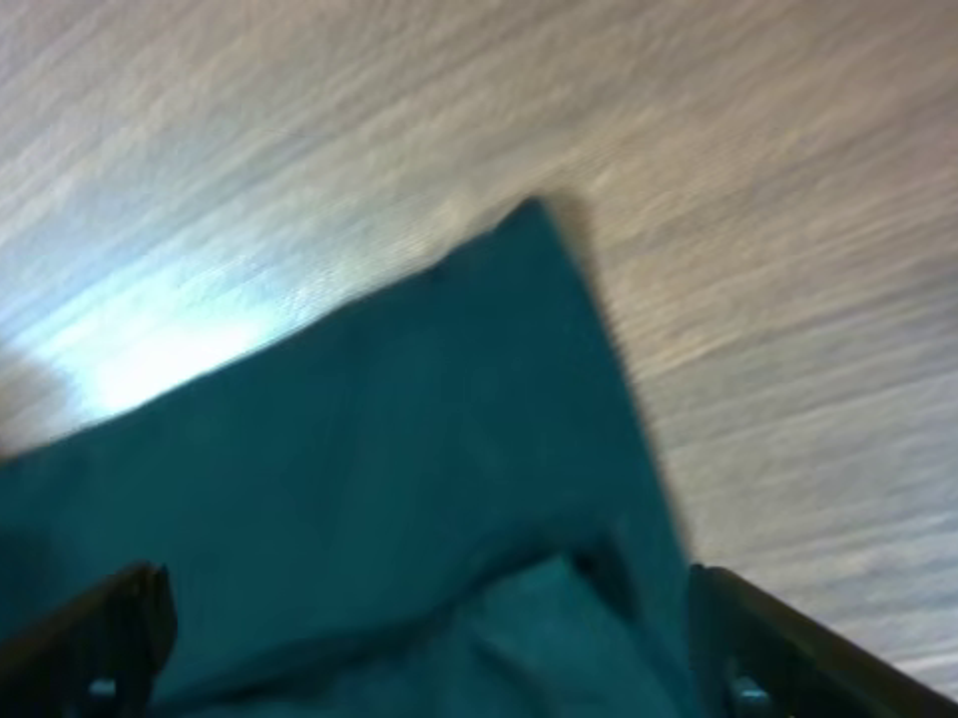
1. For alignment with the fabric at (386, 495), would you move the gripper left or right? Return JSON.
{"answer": "left"}
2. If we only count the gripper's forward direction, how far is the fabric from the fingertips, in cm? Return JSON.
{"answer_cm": 16.2}
